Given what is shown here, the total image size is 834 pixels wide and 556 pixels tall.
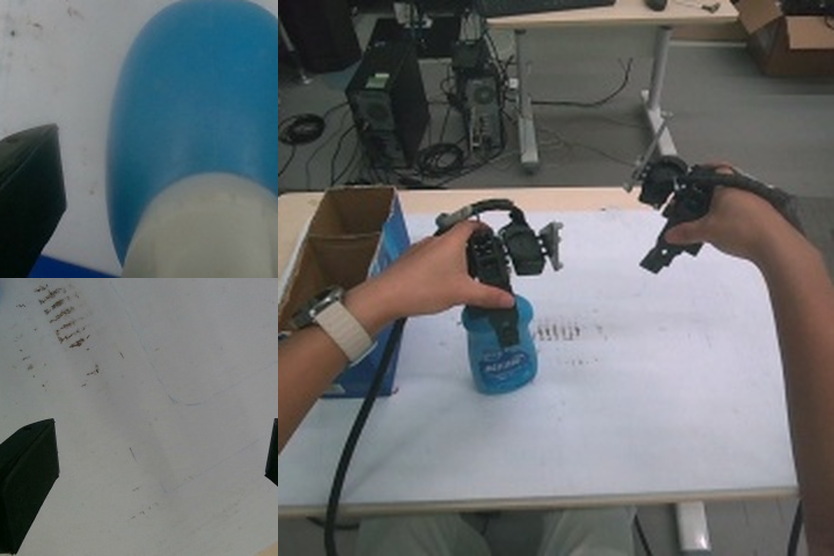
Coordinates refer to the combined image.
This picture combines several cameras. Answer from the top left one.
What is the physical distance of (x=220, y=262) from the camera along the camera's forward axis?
0.060m

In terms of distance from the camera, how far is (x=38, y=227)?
0.090m

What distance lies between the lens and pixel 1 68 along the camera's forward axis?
257mm

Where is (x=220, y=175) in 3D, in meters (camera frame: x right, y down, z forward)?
(0.015, 0.007, 0.071)

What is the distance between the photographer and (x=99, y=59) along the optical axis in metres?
0.244

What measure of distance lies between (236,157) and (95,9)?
18.6cm

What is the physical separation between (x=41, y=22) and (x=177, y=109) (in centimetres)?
18.8

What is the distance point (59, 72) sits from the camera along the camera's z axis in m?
0.251

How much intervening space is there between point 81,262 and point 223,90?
0.243m

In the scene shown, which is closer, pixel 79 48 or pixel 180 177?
pixel 180 177

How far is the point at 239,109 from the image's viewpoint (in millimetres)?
76

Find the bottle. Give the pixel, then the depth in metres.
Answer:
(218, 143), 0.075 metres

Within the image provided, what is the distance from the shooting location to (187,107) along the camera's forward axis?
7.9 centimetres

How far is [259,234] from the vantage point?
0.061 metres

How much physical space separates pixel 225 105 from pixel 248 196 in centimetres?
2.0

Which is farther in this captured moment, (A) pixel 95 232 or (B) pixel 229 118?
(A) pixel 95 232

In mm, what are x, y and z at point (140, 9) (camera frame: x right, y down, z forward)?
(1, -78, 229)

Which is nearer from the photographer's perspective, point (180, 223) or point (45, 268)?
point (180, 223)
